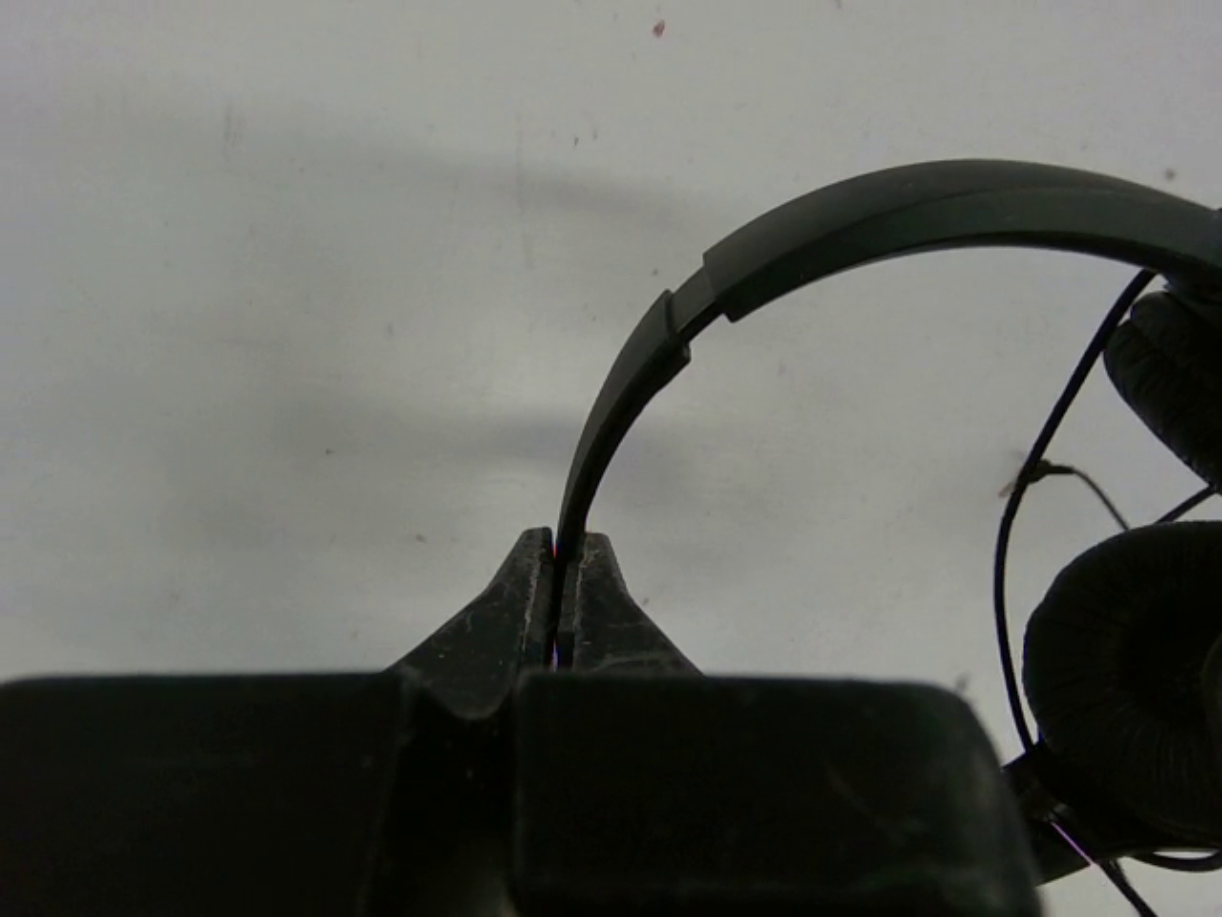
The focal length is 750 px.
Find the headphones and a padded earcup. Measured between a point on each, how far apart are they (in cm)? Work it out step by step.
Headphones: at (1117, 778), depth ~ 15.8 cm
Padded earcup: at (1127, 629), depth ~ 16.6 cm
Gap in the image plane ~ 3.1 cm
Depth gap = 16.6 - 15.8 = 0.8 cm
Distance = sqrt(gap in the image plane**2 + depth gap**2) = sqrt(3.1**2 + 0.8**2) = 3.2 cm
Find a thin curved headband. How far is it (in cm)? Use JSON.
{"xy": [961, 201], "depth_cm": 9.4}
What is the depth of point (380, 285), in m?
0.288
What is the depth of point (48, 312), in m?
0.261
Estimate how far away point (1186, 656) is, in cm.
15.8
